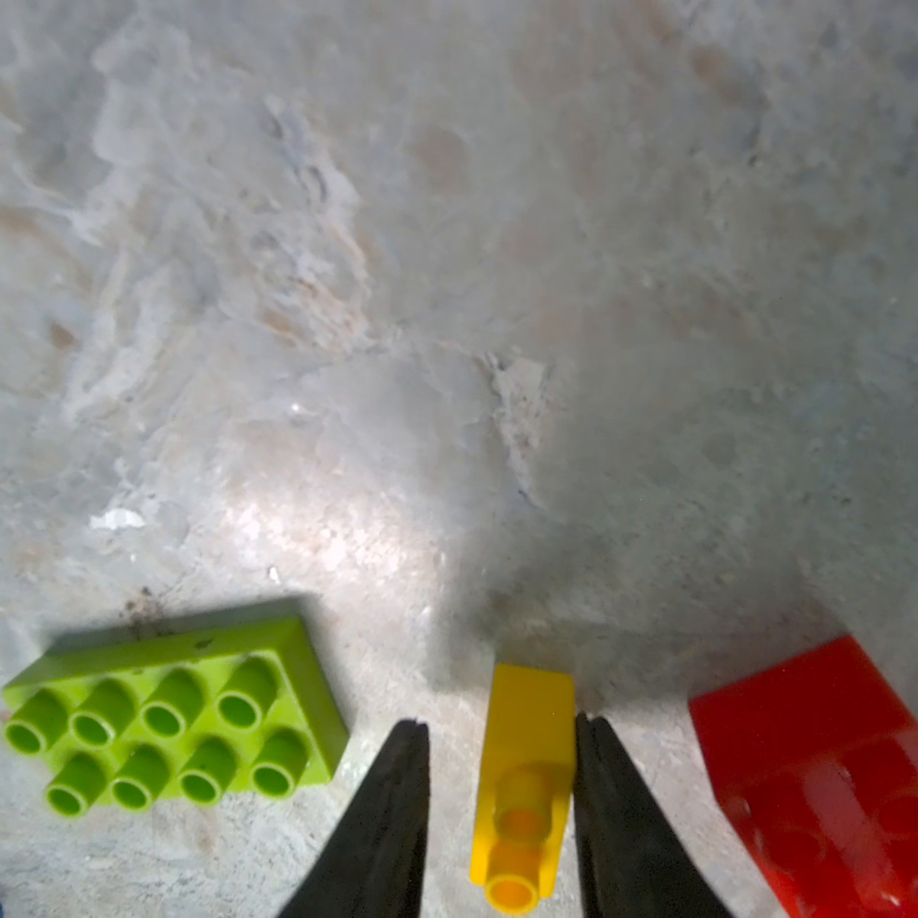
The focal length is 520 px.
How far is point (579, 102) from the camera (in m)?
0.069
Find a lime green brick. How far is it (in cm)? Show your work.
Position in the image: (203, 715)
Edge pixels: (14, 750), (332, 700)
Apparent size = √((332 - 14)² + (750 - 700)²) = 322 px
Physical size ≈ 6.3 cm
Distance = focal length · physical size / apparent size = 520 · 6.3 / 322 = 10.2 cm
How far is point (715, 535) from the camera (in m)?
0.087
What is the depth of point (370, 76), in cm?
7.0
